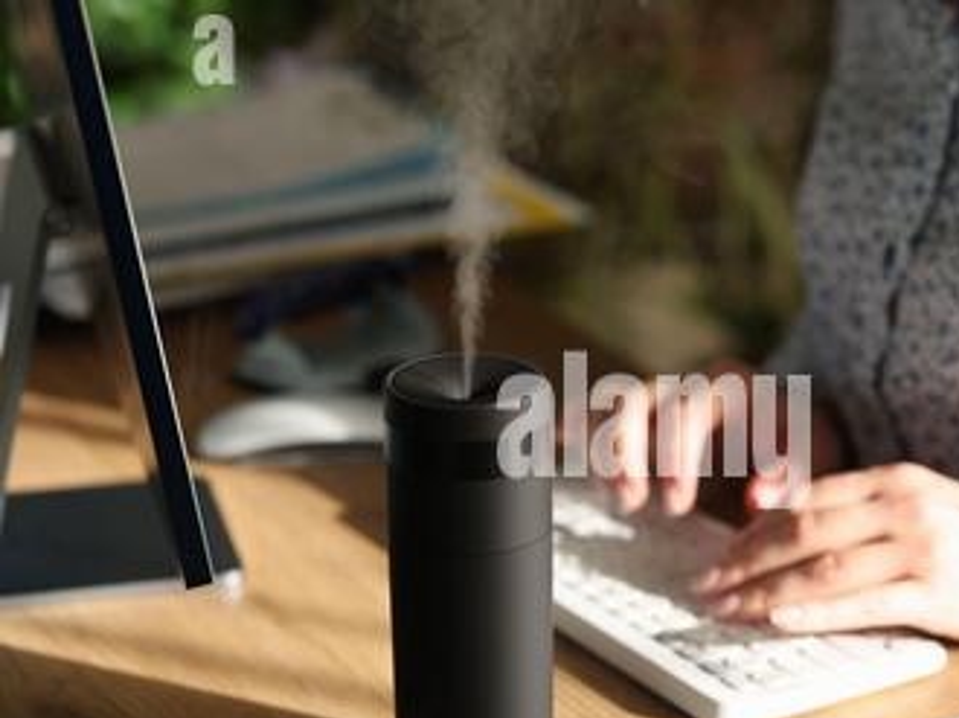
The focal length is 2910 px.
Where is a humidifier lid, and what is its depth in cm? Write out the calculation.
Location: (451, 399)
Opposite edges: (387, 402), (547, 388)
Span in pixels = sqrt((547 - 387)**2 + (402 - 388)**2) = 161 px
Physical span ~ 5.9 cm
Depth = focal length * physical span / span in pixels = 2910 * 5.9 / 161 = 106.6 cm
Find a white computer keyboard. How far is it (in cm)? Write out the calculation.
Location: (690, 643)
Opposite edges: (556, 553), (931, 672)
Span in pixels = sqrt((931 - 556)**2 + (672 - 553)**2) = 393 px
Physical span ~ 17.2 cm
Depth = focal length * physical span / span in pixels = 2910 * 17.2 / 393 = 127.4 cm
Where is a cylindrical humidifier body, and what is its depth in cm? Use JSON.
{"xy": [469, 594], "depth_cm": 109.5}
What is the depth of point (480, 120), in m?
1.099
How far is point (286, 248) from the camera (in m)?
1.776
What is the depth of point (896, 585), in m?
1.288
